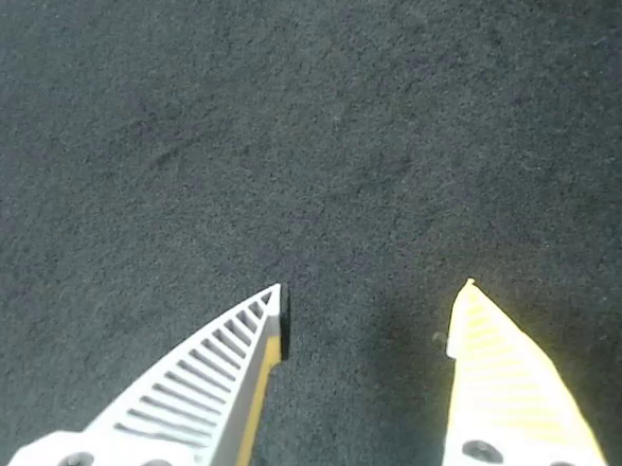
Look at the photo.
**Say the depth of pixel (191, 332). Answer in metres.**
0.168

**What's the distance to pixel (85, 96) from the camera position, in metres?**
0.201

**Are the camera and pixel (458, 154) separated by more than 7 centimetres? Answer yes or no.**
Yes

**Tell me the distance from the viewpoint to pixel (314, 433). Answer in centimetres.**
15.2

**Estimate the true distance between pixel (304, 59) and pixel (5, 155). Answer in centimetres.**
13.3

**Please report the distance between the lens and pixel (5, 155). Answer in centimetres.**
20.4

